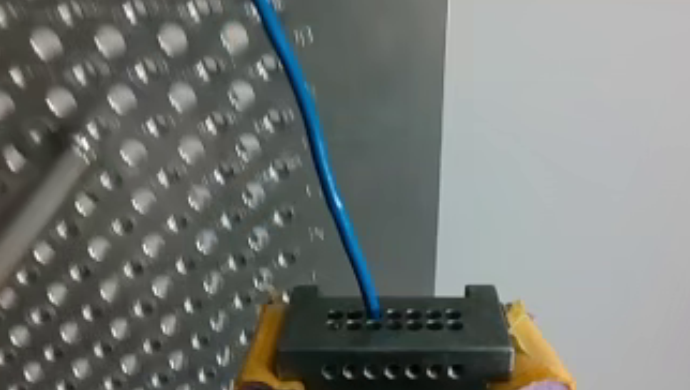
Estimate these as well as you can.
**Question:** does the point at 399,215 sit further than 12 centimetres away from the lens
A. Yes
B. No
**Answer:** A

